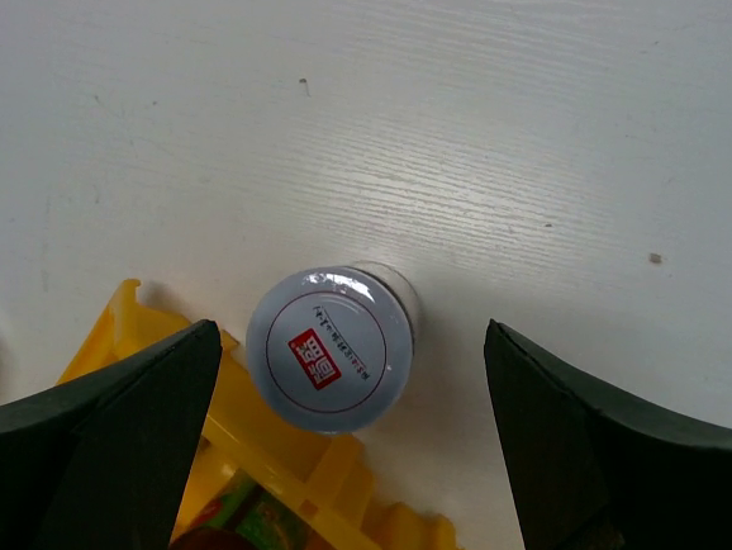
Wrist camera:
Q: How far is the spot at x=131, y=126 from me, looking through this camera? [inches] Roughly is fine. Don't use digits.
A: eleven inches
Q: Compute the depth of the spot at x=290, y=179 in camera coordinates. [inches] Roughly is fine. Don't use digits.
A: eleven inches
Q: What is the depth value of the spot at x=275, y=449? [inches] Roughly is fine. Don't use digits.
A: nine inches
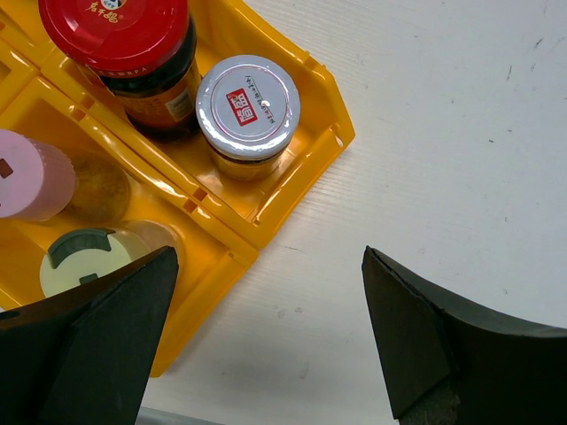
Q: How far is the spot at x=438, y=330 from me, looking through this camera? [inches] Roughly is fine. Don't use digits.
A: three inches
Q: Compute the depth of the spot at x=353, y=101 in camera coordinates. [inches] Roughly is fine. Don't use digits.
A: twelve inches
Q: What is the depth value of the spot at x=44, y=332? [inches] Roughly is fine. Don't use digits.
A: three inches
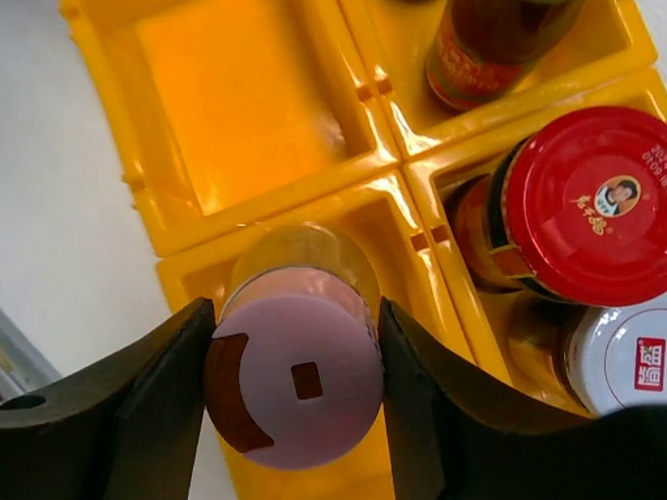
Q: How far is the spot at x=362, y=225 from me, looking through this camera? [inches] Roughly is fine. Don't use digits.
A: ten inches
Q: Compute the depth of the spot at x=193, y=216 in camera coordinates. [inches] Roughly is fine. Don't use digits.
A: eleven inches
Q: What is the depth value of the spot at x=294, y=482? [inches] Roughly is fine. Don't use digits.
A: eleven inches
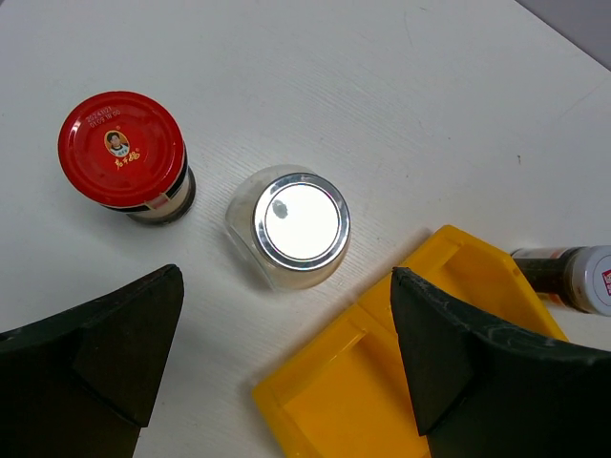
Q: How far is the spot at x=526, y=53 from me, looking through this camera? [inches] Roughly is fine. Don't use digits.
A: seventeen inches
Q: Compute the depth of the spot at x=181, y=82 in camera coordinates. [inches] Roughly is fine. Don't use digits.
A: fourteen inches
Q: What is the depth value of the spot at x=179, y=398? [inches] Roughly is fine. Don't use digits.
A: thirteen inches
